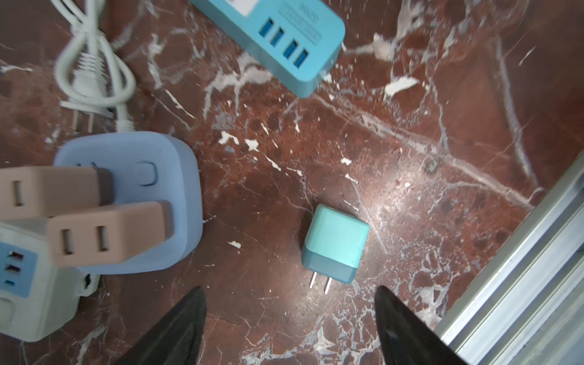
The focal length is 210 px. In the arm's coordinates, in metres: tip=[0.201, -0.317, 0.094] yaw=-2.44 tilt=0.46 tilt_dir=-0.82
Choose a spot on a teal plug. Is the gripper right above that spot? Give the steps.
Teal plug: at (335, 243)
Spot straight below the gripper: (291, 243)
Error right in the picture ~ 0.033 m
Error up in the picture ~ 0.008 m
Picture right, in the arm's axes = (cos(yaw), sin(yaw)) = (cos(-2.44), sin(-2.44)) = (-0.764, -0.645)
Picture up, in the arm's axes = (-sin(yaw), cos(yaw)) = (0.645, -0.764)
Move = error right * picture right + error up * picture up = 0.033 * (-0.764, -0.645) + 0.008 * (0.645, -0.764) = (-0.020, -0.027) m
Goal = tip + move = (0.201, -0.317) + (-0.020, -0.027) = (0.181, -0.344) m
Distance to move = sqrt((-0.020)**2 + (-0.027)**2) = 0.034 m
Lined up (within 0.02 m)? 0.034 >= 0.02, so no
